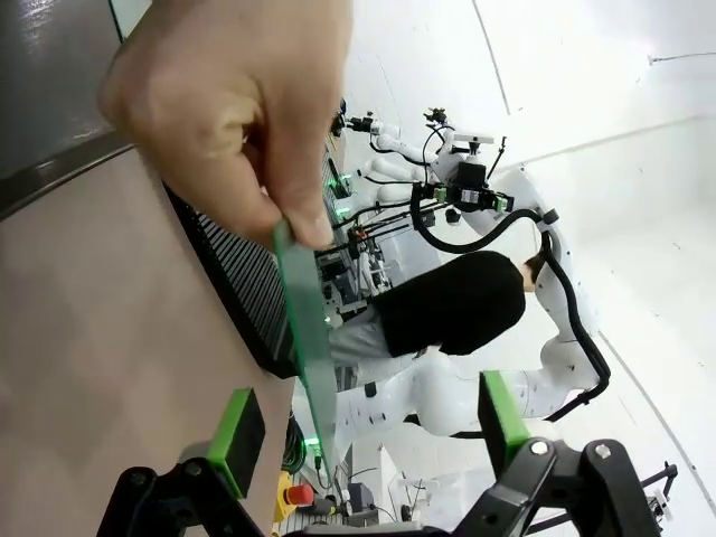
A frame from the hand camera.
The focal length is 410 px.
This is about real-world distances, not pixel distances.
[request] For the log: distance between the spot at pixel (492, 75) and the spot at pixel (453, 149)? No need to be exact.
[reply] 369 cm
[request] Is the spot at pixel (270, 502) farther from the camera than the spot at pixel (415, 385), or is it the other way around?
[reply] the spot at pixel (415, 385)
[request] Let me know the depth of the spot at pixel (118, 451). No need to be exact.
[reply] 25 cm
[request] What's the distance between the spot at pixel (118, 451) and the spot at pixel (415, 385)? No need to be exact.
[reply] 69 cm
[request] Is the separation between the spot at pixel (453, 149) and the camera under 35 cm? (yes/no)
[reply] no
[request] Depth of the spot at pixel (391, 469) from the viewer? No need to be exact.
[reply] 126 cm
[request] Distance from the spot at pixel (391, 469) to the spot at pixel (270, 502)? No need to be exact.
[reply] 93 cm
